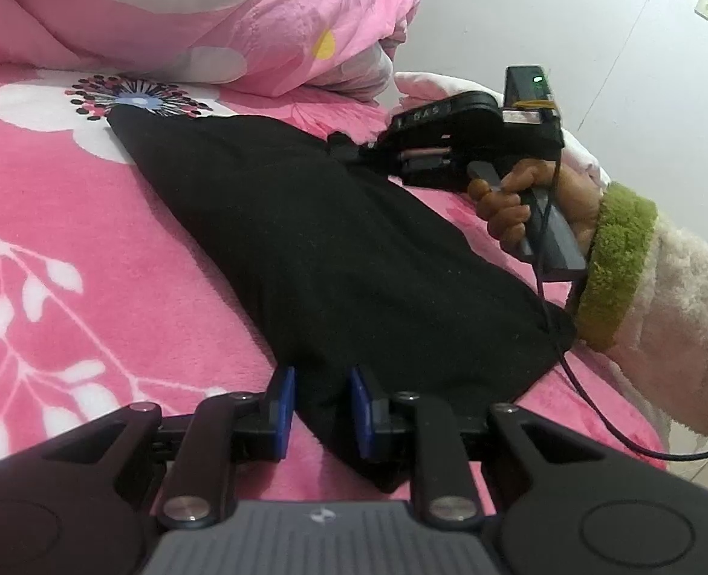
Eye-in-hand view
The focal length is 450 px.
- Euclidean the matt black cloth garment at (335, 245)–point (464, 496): 161 mm.
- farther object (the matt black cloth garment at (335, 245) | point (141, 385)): The matt black cloth garment at (335, 245).
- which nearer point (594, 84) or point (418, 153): Point (418, 153).
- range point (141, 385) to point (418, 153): 295 mm.
